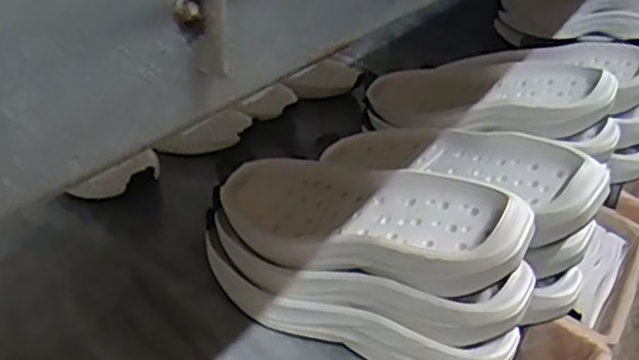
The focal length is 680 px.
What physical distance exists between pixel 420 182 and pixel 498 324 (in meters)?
0.13

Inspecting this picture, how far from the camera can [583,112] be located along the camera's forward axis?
28.44 inches

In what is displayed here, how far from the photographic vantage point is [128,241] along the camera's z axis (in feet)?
2.24

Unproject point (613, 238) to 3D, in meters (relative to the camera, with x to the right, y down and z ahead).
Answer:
(0.689, 0.138, 1.584)

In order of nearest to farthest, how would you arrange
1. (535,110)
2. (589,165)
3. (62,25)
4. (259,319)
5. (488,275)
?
(62,25) < (488,275) < (589,165) < (259,319) < (535,110)

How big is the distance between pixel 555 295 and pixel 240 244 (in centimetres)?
27.8

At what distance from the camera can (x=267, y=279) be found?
579mm

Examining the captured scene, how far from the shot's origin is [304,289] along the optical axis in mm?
559

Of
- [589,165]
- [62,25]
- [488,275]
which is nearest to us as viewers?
[62,25]

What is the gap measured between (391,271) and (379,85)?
0.46 metres

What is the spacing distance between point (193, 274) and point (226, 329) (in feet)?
0.27

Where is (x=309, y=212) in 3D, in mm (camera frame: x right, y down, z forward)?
(-9, 29, 602)

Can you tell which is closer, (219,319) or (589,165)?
(589,165)

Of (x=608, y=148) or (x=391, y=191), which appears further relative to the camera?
(x=608, y=148)

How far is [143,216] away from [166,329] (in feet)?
0.57

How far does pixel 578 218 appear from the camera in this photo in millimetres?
511

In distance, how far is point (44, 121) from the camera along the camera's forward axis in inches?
3.17

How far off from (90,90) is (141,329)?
0.52 m

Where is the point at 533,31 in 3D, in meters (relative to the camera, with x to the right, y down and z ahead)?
(0.414, -0.288, 1.308)

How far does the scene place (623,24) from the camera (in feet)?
3.94

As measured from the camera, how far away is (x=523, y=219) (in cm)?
47.8

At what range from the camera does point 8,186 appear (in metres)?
0.08
